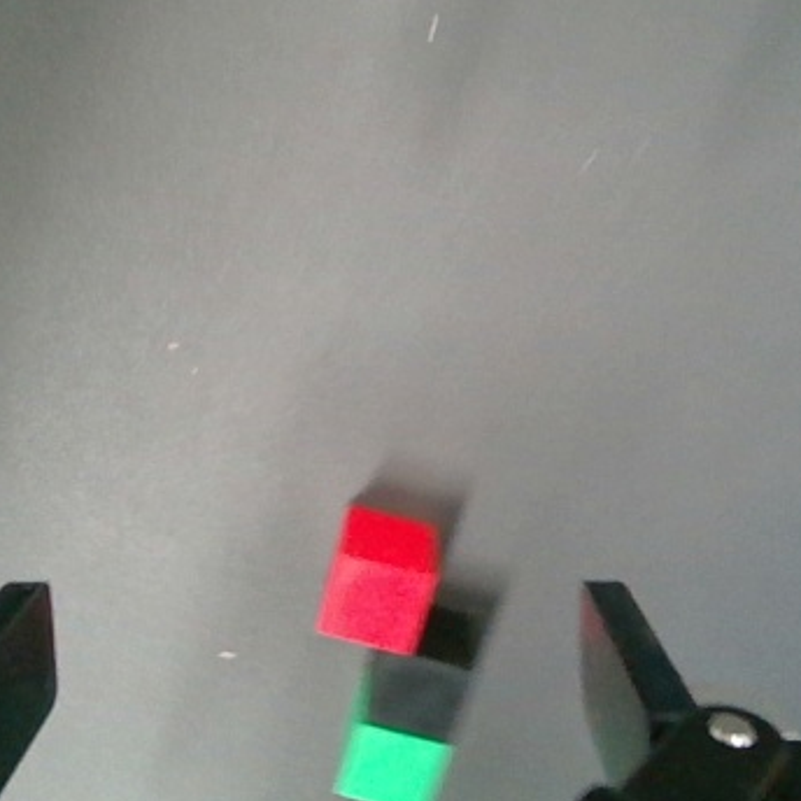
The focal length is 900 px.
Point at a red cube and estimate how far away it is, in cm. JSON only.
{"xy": [385, 566], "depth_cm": 30.6}
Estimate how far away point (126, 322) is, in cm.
32.2
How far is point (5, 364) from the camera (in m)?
0.327
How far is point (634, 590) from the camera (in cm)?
34.1
